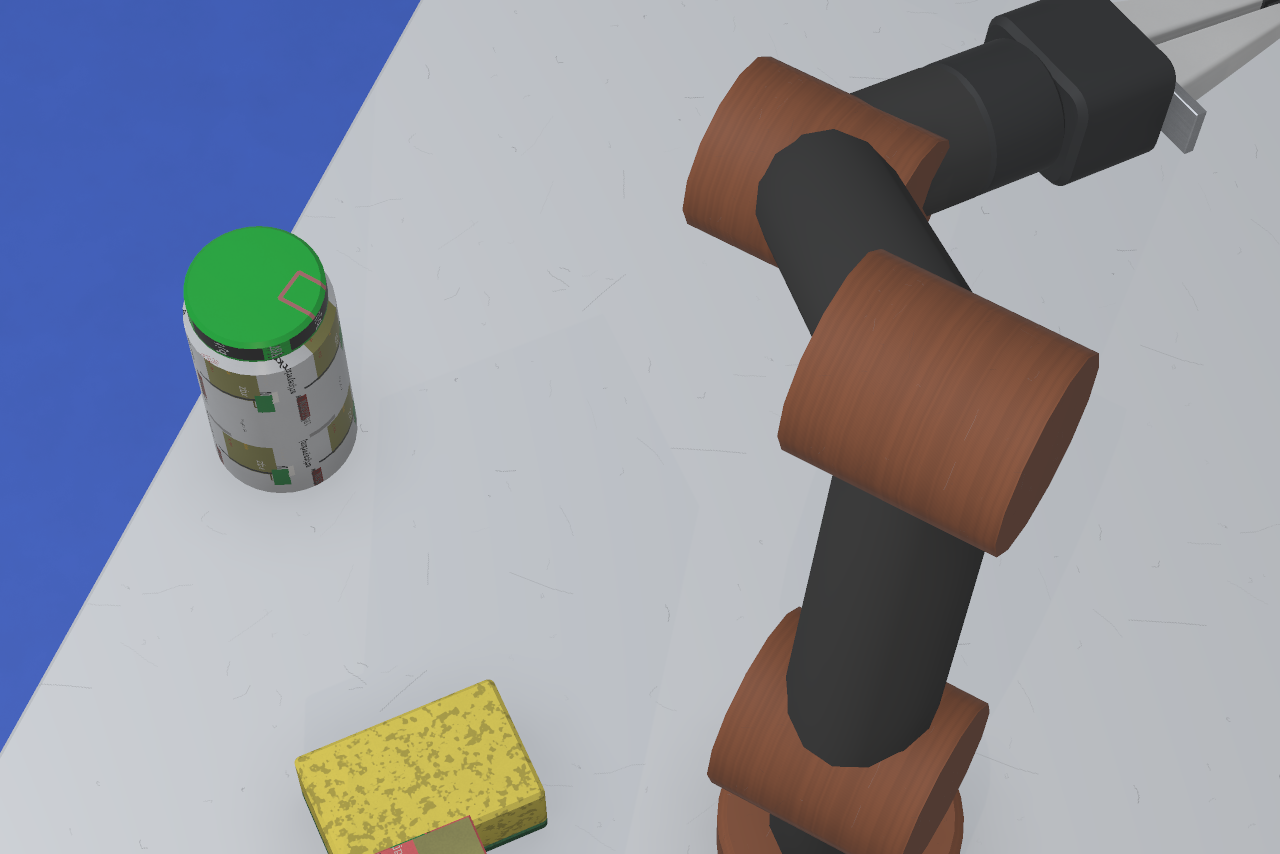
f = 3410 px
1. Need to know how much deeper point 327,397 is than point 820,295.
(A) 0.46 meters
(B) 2.13 meters
(C) 0.99 meters
(D) 0.22 meters
D
2. Need to know how much deeper point 98,481 is than point 983,282.
(A) 1.43 meters
(B) 2.05 meters
(C) 0.69 meters
(D) 0.99 meters
D
3. Could you work out the distance between the sponge at 425,777 and the jar at 270,359?
(A) 0.10 meters
(B) 0.37 meters
(C) 0.19 meters
C
4. i need the depth for the jar at 270,359
(A) 1.44 meters
(B) 2.09 meters
A
5. Quick one: depth of the sponge at 425,777?
(A) 1.44 meters
(B) 0.67 meters
A
6. What's the depth of point 314,370 in this frame?
(A) 9.97 meters
(B) 5.25 meters
(C) 2.77 meters
(D) 1.46 meters
D
7. Quick one: depth of point 265,455?
(A) 0.37 meters
(B) 1.51 meters
(C) 0.59 meters
(D) 0.94 meters
B
8. How far would I have to move to get from point 983,282 to point 820,295 in a straight line?
(A) 0.34 meters
(B) 0.19 meters
A
